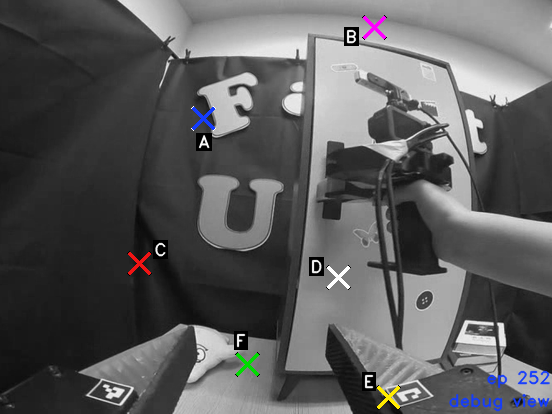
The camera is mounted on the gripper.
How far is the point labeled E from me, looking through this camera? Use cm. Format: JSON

{"value_cm": 6.4}

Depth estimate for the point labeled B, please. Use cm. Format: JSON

{"value_cm": 138.7}

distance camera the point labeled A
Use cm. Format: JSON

{"value_cm": 99.7}

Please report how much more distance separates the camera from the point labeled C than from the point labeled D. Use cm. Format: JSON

{"value_cm": 46.8}

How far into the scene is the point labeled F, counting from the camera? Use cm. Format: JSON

{"value_cm": 58.8}

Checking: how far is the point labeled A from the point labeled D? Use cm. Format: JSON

{"value_cm": 88.8}

